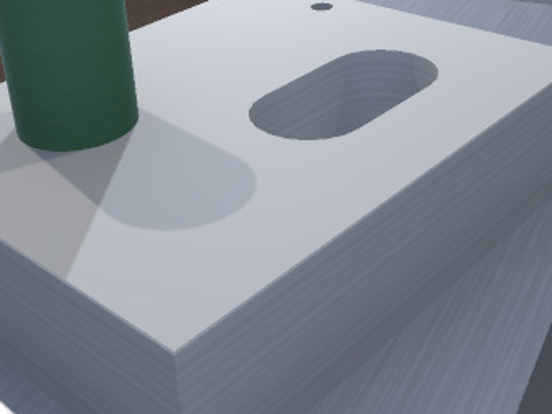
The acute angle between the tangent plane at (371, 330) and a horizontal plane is 90 deg.
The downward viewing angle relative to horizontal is 33 deg.
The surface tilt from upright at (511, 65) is 90 deg.
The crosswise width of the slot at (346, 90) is 4cm.
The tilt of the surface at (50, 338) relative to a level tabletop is 90 deg.
